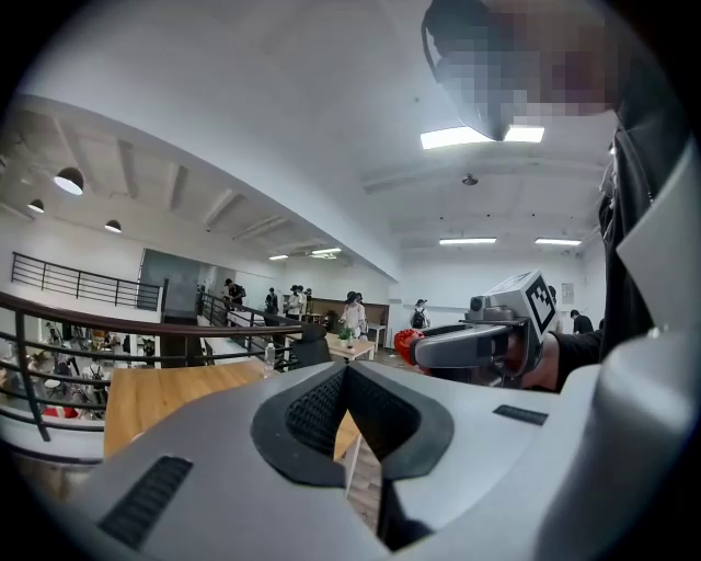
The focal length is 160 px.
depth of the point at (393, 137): 1.52 m.
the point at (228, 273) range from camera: 4.64 m.
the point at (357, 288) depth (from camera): 4.61 m.
